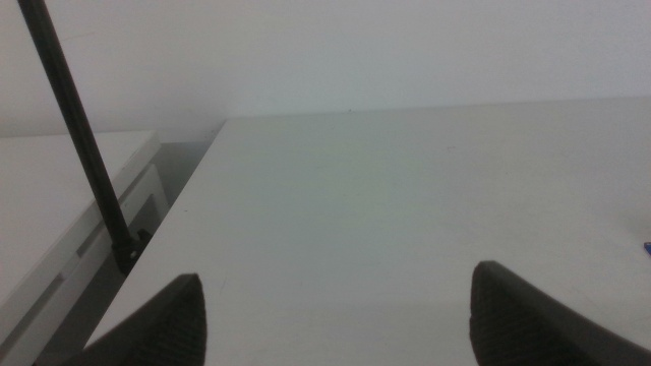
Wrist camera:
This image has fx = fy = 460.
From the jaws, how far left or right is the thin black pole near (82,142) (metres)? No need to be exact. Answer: Measured left/right from the fingertips, the thin black pole near (82,142) sits 0.23 m to the left.
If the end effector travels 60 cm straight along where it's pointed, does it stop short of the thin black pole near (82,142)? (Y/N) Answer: N
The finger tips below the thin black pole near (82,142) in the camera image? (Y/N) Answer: Y.
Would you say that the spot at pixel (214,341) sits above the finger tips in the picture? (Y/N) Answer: N.
